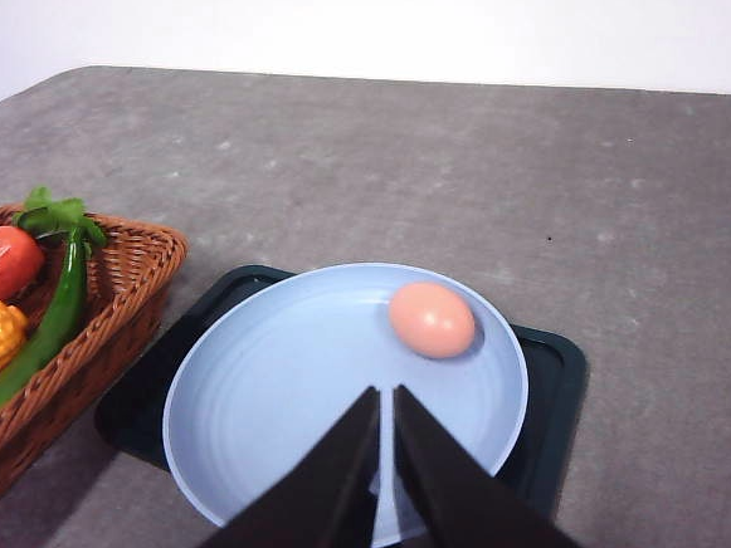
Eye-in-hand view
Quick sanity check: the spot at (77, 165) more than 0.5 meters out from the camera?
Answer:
yes
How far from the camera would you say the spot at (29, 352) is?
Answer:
~0.364 meters
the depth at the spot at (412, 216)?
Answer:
~0.482 meters
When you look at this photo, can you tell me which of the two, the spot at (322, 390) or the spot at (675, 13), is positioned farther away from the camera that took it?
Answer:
the spot at (675, 13)
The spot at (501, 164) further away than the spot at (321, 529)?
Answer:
yes
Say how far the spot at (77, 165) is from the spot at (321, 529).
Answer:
~0.666 meters
